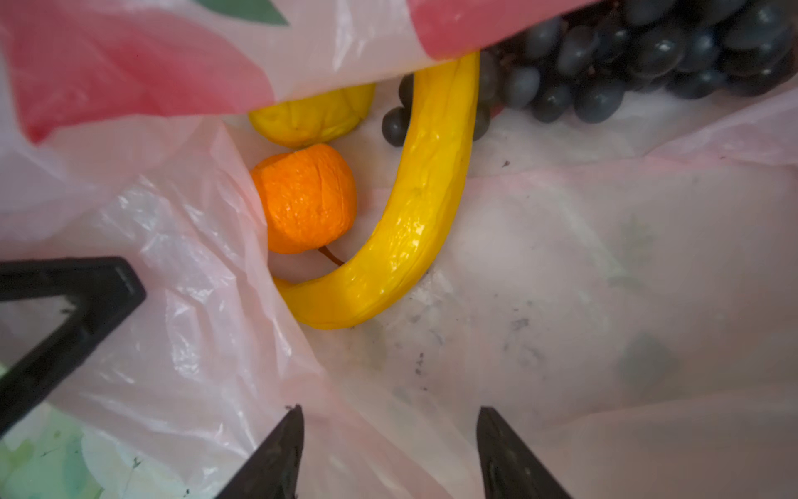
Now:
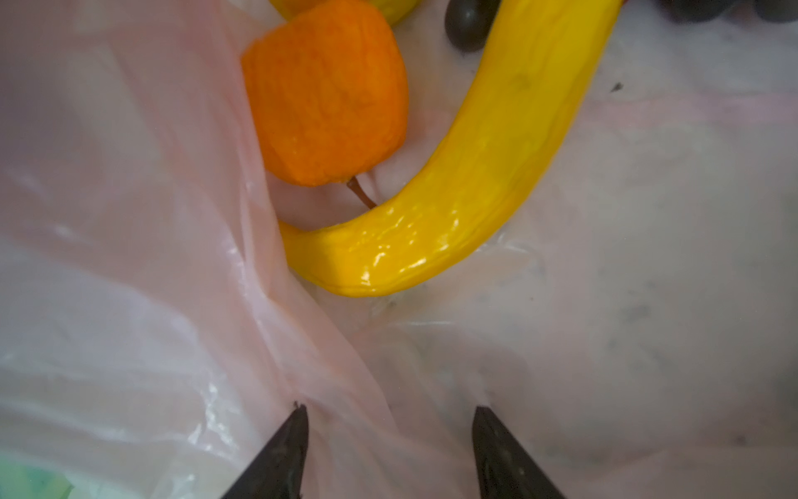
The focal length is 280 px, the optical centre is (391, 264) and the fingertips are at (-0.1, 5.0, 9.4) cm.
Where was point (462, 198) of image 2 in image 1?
[392, 260]
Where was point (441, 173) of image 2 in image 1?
[377, 245]
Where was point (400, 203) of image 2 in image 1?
[354, 264]
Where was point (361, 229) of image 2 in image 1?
[331, 282]
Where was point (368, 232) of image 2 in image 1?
[336, 284]
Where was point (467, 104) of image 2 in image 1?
[389, 203]
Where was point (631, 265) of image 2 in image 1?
[516, 290]
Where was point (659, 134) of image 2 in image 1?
[533, 195]
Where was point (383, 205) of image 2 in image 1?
[344, 265]
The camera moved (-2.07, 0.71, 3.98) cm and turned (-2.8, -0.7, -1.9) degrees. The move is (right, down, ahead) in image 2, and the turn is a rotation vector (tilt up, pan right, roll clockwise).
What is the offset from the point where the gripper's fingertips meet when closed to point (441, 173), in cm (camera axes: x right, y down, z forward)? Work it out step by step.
Match in image 1: (377, 245)
Lens distortion: small
With the camera's turn undone = (377, 245) rotated by (2.8, 0.7, 1.9) degrees = (381, 231)
Shift in x = 381 − 441 = -60 px
Pixels from centre = 381 − 391 = -10 px
Depth = (focal length × move right − pixels from centre × move ahead) ÷ shift = (280 × (-2.07) − (-10) × 3.98) ÷ (-60) = (-579.6 − (-39.8)) ÷ (-60) = -539.8 ÷ (-60) = 9.0 cm
Right of the camera ≈ 1.6 cm
Down from the camera ≈ -2.7 cm
From the fingertips = (right, down, depth) − fingertips = (1.6, -2.7, 9.0) − (-0.1, 5.0, 9.4) = (1.7, -7.7, -0.4) cm
Between the fingers? no
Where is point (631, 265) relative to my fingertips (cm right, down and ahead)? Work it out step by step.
Match in image 1: (516, 290)
Lens distortion: small
With the camera's turn undone = (516, 290) rotated by (2.8, 0.7, 1.9) degrees = (519, 281)
Shift in x = 519 − 631 = -112 px
Pixels from centre = 519 − 391 = 128 px
Depth = (focal length × move right − pixels from centre × move ahead) ÷ shift = (280 × (-2.07) − 128 × 3.98) ÷ (-112) = (-579.6 − 509.44) ÷ (-112) = -1089.04 ÷ (-112) = 9.7 cm
Right of the camera = (x − centre x) × depth ÷ focal length = (631 − 391) × 9.7 ÷ 280 = 8.3 cm
Down from the camera = (y − centre y) × depth ÷ focal length = (265 − 264) × 9.7 ÷ 280 = 0.0 cm
From the fingertips = (right, down, depth) − fingertips = (8.3, 0.0, 9.7) − (-0.1, 5.0, 9.4) = (8.4, -5.0, 0.3) cm
Between the fingers? no
